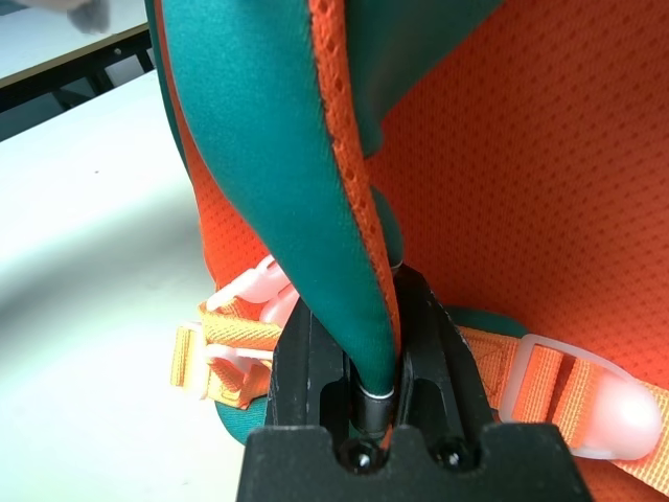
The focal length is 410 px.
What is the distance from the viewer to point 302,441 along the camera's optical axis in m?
0.062

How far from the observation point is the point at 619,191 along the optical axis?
0.107 meters

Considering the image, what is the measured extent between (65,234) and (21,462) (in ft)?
0.818

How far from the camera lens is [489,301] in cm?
13.8

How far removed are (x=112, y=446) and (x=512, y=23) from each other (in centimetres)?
26.3

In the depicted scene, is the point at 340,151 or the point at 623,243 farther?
the point at 623,243

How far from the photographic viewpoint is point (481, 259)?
0.136 meters

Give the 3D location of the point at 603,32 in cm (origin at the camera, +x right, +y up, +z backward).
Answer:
(6.4, 5.1, -9.4)

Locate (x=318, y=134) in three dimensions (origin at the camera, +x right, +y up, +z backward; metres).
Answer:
(-0.002, 0.017, -0.061)

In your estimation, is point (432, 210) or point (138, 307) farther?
point (138, 307)

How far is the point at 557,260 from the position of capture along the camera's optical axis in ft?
0.405

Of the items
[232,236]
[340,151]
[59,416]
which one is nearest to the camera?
[340,151]

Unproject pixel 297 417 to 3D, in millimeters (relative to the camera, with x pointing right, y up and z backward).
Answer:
(-6, -30, -73)

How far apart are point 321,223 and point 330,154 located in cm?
1.1

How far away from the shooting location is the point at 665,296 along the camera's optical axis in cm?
11.1

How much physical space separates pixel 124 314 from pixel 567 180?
299mm

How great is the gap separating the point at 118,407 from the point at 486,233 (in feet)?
0.758

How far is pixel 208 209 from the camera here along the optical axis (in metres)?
0.160

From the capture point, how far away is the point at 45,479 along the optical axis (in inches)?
8.54

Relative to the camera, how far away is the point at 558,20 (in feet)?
0.312

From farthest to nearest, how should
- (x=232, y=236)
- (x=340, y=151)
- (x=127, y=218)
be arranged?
(x=127, y=218)
(x=232, y=236)
(x=340, y=151)

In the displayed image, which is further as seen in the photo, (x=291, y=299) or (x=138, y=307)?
(x=138, y=307)

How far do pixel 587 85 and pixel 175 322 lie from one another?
0.272 metres
